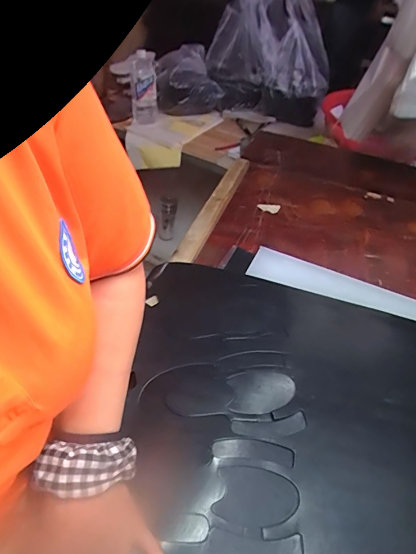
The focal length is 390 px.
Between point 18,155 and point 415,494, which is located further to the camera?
point 415,494

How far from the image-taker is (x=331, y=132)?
1.295 metres

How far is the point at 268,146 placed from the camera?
99.8cm

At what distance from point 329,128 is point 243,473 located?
1203mm

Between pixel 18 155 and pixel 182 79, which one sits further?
pixel 182 79

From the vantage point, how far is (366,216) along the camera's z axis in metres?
0.827

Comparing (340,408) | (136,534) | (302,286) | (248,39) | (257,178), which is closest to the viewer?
(136,534)

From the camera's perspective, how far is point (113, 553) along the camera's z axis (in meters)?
0.317

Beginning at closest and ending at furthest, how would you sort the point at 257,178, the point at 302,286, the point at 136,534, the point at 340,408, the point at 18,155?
the point at 18,155
the point at 136,534
the point at 340,408
the point at 302,286
the point at 257,178

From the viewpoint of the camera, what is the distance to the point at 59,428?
14.05 inches

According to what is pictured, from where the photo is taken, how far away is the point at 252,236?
73.7 centimetres

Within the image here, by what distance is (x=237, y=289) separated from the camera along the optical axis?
58.7 cm

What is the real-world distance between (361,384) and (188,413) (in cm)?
22.3

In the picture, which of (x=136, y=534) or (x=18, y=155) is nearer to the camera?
(x=18, y=155)

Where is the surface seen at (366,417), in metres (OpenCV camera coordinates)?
(0.185, 0.164, 0.455)

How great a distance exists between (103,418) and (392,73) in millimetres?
839

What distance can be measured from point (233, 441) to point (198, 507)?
0.246 feet

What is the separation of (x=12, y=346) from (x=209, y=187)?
1.116m

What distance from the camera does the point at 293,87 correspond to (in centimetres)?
144.8

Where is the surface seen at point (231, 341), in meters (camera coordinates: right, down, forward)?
(0.031, 0.085, 0.507)

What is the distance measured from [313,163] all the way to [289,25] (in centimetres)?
67.6

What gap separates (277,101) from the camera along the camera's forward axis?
147.3 centimetres

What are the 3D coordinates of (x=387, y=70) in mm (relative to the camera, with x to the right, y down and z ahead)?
(362, -417, 829)
